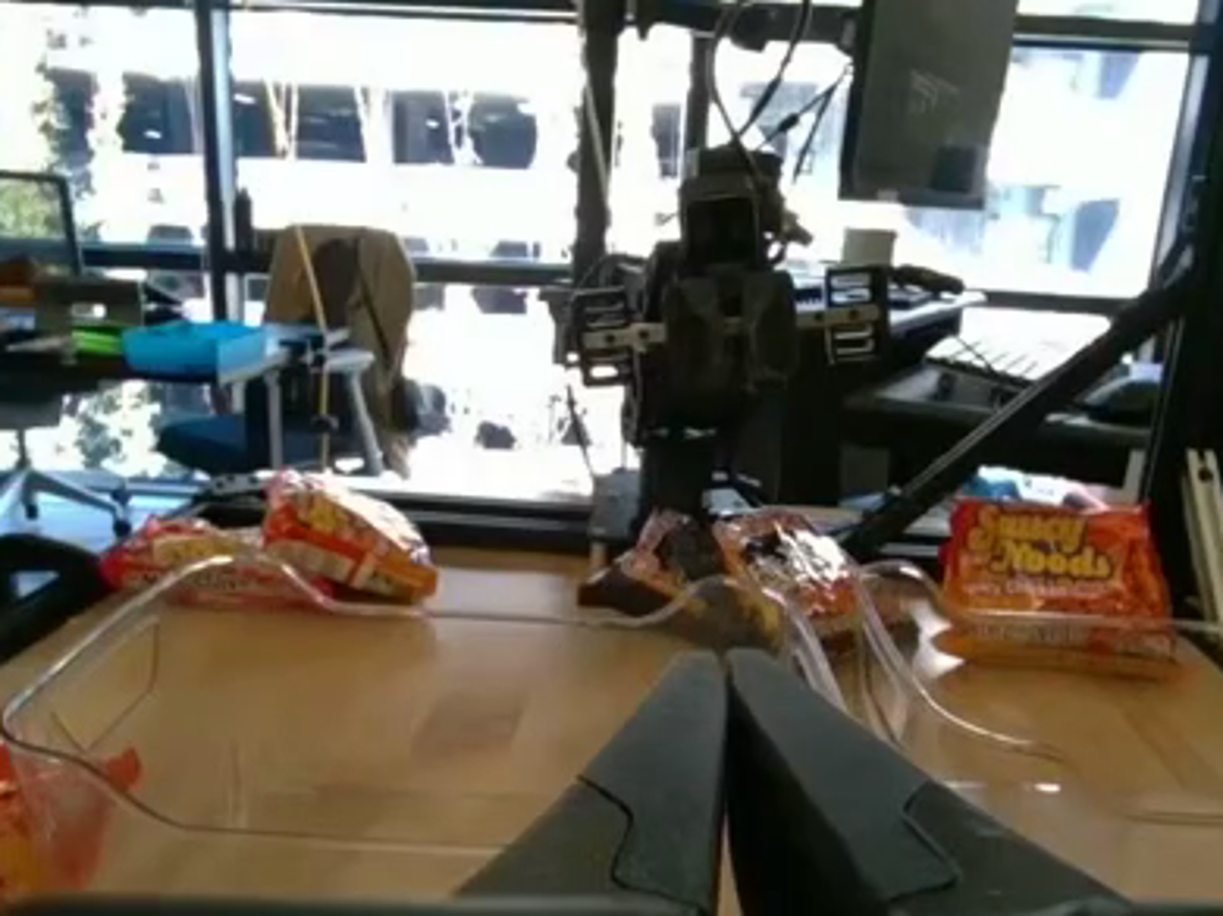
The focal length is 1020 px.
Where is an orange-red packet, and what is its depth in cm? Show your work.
Position in the image: (1055, 566)
Opposite edges: (949, 579), (1168, 594)
Apparent size = √((1168 − 949)² + (594 − 579)²) = 220 px
True size ≈ 12.7 cm
Depth = focal length × true size ÷ apparent size = 1020 × 12.7 ÷ 220 = 58.9 cm
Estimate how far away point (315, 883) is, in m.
0.389
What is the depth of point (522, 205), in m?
3.388
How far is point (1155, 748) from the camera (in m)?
0.529
